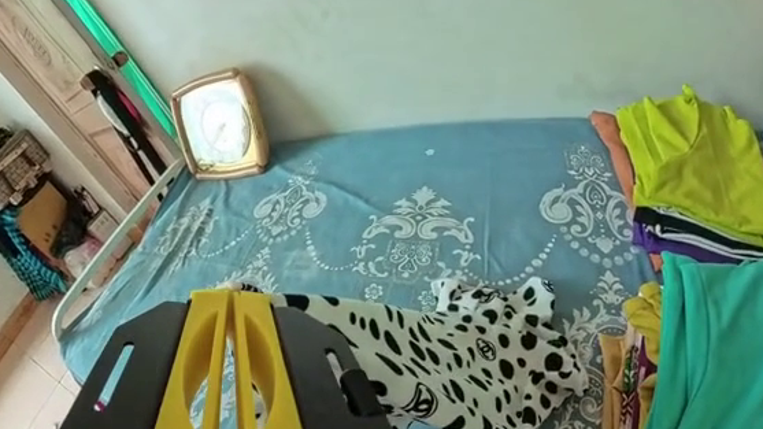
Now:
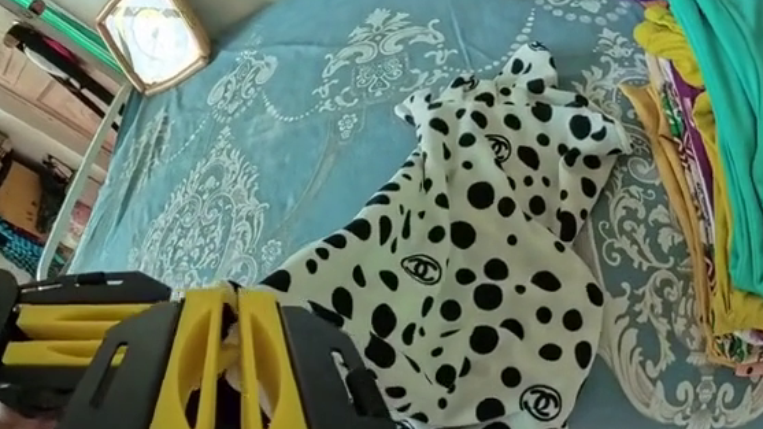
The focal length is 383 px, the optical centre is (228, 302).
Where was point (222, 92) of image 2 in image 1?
[269, 210]
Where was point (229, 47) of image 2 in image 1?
[285, 164]
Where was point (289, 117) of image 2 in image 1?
[326, 264]
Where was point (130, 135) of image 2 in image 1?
[172, 210]
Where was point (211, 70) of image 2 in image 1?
[263, 181]
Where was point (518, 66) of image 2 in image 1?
[526, 295]
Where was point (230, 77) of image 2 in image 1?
[280, 197]
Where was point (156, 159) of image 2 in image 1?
[194, 249]
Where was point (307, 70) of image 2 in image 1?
[351, 223]
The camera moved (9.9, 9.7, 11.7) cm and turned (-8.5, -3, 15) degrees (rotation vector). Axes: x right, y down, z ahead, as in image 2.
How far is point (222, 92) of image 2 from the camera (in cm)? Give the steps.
Same point in image 1: (269, 210)
Lens distortion: too large to triangulate
Depth ≈ 94.0 cm
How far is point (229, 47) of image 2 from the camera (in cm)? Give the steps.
Same point in image 1: (285, 164)
Lens distortion: too large to triangulate
Depth ≈ 101.7 cm
